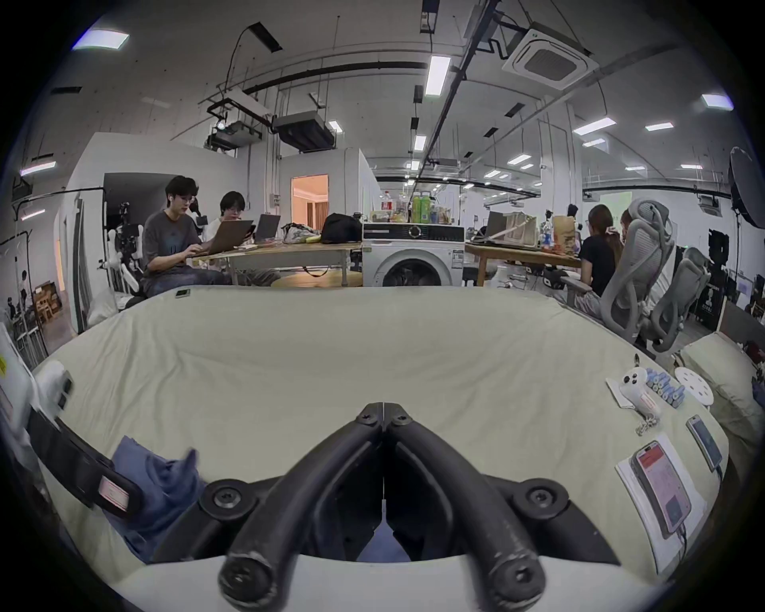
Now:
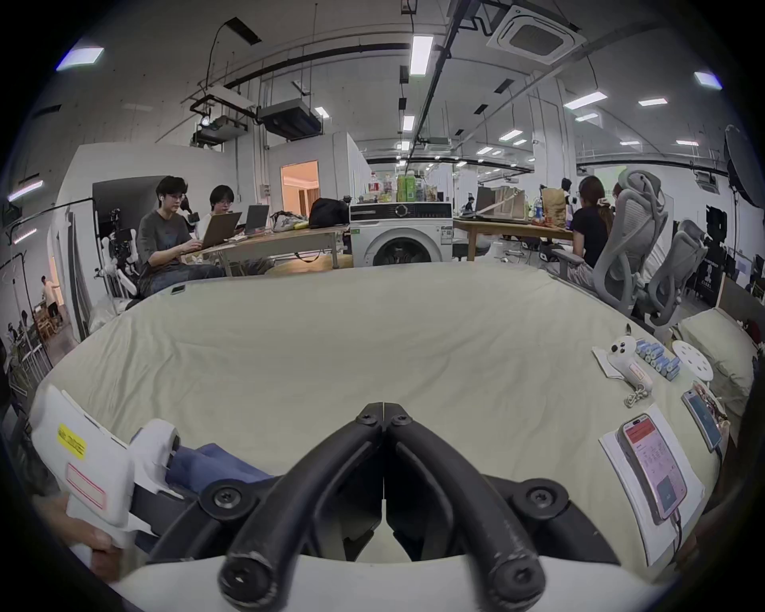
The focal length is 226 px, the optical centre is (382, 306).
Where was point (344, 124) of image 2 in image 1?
[356, 139]
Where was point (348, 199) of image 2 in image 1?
[358, 215]
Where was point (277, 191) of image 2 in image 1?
[287, 201]
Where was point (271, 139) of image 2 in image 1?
[284, 149]
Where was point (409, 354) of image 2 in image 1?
[435, 385]
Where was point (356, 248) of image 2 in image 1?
[367, 266]
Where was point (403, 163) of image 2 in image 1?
[411, 182]
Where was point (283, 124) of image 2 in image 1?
[297, 135]
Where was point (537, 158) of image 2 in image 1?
[544, 183]
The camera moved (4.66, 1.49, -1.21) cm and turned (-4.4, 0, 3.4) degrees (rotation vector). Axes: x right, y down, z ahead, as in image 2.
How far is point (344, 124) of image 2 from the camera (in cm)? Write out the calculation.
Match in image 1: (356, 139)
Lens distortion: too large to triangulate
Depth by eye ≈ 594.6 cm
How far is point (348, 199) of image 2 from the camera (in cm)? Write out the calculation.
Match in image 1: (358, 215)
Lens distortion: too large to triangulate
Depth by eye ≈ 236.2 cm
